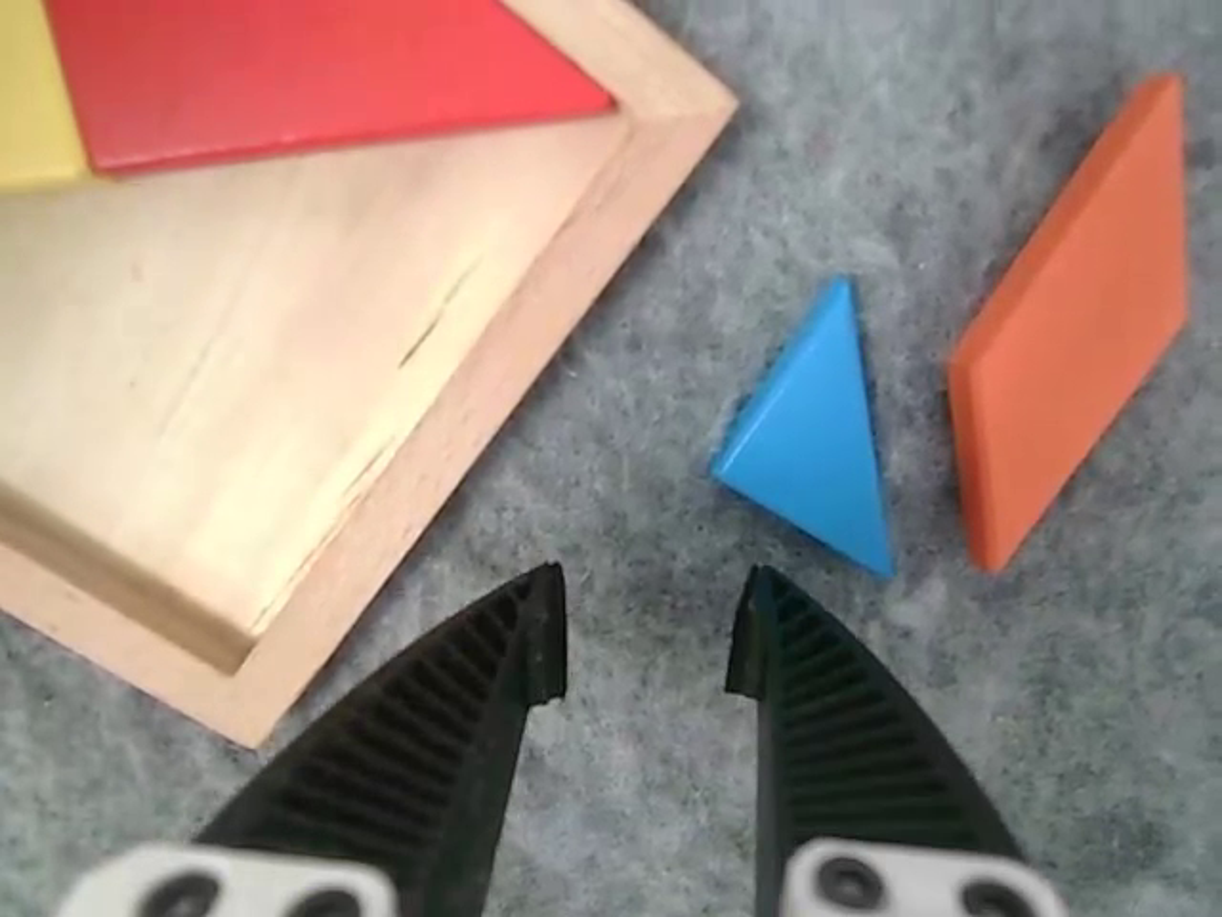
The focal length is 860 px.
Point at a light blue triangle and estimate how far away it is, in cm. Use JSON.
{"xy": [818, 434], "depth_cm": 12.8}
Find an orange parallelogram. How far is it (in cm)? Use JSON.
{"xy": [1072, 325], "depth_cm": 12.5}
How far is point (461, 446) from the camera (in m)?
0.125
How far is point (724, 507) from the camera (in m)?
0.139
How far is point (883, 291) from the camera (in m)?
0.130
